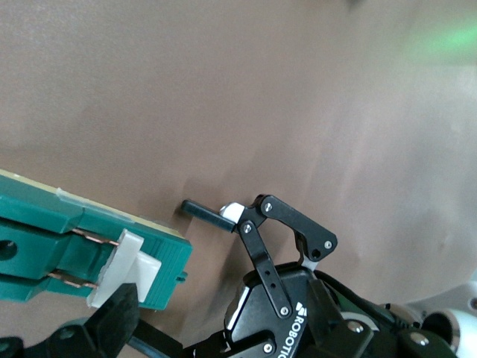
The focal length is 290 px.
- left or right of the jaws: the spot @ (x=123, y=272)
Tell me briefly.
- Left, I think.
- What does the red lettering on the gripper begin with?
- The lettering is white, not red; it begins with "RO".
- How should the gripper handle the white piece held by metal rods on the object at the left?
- Grip it gently and don't force it, since the thin metal rods could bend.
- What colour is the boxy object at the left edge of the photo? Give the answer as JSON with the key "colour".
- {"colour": "teal"}
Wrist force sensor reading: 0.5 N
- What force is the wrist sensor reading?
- 0.5 N
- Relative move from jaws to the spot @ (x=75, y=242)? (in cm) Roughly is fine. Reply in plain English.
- 7 centimeters to the left, 3 centimeters up and 2 centimeters back to reach the spot @ (x=75, y=242).
